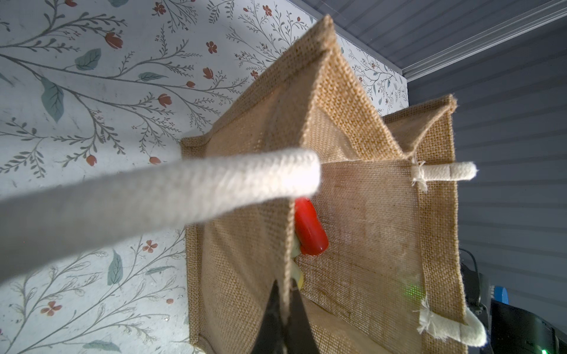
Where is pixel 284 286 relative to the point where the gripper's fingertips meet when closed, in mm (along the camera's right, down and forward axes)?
(0, -9, -15)

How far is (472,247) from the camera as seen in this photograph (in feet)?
2.003

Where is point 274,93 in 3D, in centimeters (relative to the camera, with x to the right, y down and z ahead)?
(-0.4, -3.9, 9.9)

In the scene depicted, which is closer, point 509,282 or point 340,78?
point 340,78

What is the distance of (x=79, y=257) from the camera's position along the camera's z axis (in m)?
0.203

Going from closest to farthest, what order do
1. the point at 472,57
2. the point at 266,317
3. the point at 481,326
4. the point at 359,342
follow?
the point at 266,317 < the point at 481,326 < the point at 359,342 < the point at 472,57

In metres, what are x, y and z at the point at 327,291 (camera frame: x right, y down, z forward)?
(0.059, 0.141, 0.261)

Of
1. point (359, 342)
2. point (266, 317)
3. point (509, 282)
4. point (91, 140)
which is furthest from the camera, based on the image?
point (509, 282)

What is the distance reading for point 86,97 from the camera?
21.5 centimetres

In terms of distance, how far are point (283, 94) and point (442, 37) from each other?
29.95 inches

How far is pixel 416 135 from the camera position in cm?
14.1

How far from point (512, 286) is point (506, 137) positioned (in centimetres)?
38.7

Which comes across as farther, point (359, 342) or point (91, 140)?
point (91, 140)

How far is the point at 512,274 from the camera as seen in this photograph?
0.546 meters

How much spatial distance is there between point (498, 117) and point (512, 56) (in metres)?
0.153

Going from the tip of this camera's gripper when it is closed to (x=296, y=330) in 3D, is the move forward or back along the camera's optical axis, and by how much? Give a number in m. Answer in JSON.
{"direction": "back", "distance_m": 0.030}

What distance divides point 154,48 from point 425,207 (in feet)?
1.169

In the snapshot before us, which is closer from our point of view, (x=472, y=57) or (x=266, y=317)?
(x=266, y=317)

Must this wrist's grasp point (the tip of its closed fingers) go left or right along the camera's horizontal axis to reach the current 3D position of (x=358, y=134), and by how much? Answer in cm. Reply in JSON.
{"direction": "right", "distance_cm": 4.7}

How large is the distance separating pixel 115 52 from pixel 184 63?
75mm

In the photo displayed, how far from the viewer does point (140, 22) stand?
25.0 cm

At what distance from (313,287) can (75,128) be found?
1.097ft

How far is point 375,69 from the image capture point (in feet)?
1.961

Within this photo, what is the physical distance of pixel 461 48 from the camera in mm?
608

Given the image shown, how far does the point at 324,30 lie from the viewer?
0.240 feet

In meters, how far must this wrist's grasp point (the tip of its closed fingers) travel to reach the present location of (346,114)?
0.091

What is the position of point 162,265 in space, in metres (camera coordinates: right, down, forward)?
(-0.148, 0.103, 0.245)
